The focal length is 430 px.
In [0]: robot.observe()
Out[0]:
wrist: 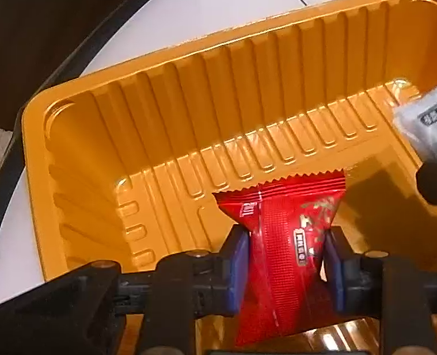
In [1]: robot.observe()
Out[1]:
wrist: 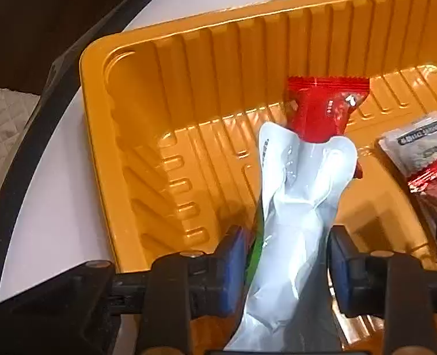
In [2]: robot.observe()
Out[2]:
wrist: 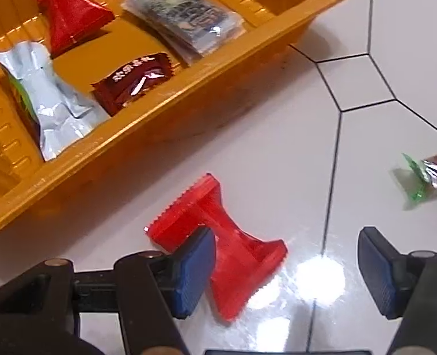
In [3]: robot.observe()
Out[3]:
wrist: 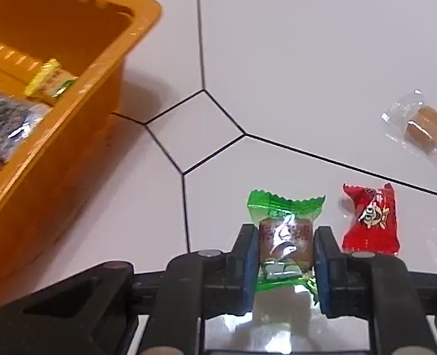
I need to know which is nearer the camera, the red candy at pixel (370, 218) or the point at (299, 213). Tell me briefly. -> Looks like the point at (299, 213).
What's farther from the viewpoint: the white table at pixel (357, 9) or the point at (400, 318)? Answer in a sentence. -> The white table at pixel (357, 9) is deeper.
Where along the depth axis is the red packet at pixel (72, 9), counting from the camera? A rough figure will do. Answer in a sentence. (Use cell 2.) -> That's 27 cm.
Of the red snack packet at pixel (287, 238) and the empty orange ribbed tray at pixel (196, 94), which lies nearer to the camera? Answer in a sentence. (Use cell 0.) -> The red snack packet is closer.
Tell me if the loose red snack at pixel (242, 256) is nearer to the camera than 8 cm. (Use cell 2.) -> nope
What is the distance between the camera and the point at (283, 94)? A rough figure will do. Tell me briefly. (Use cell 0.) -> Depth: 26 cm.
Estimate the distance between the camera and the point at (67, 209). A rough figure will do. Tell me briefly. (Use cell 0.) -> 20 cm, roughly.
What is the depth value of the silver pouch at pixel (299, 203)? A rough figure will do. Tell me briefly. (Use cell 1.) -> 15 cm or so.
